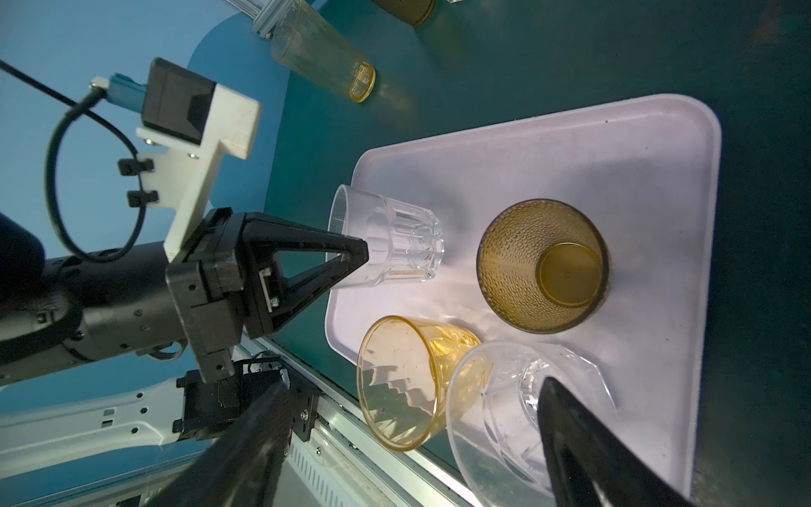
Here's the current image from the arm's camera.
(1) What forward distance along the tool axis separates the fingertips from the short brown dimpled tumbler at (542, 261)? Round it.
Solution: Roughly 5 in
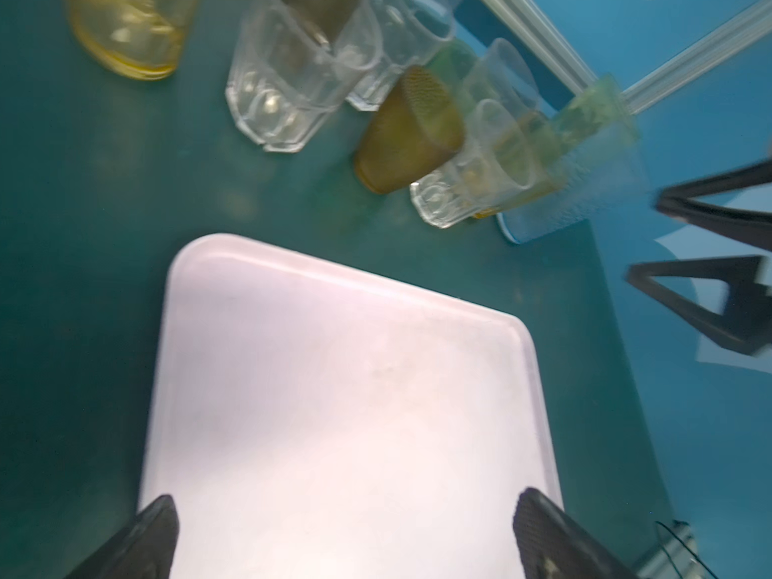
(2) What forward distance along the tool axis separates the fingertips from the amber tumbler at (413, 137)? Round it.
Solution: Roughly 9 in
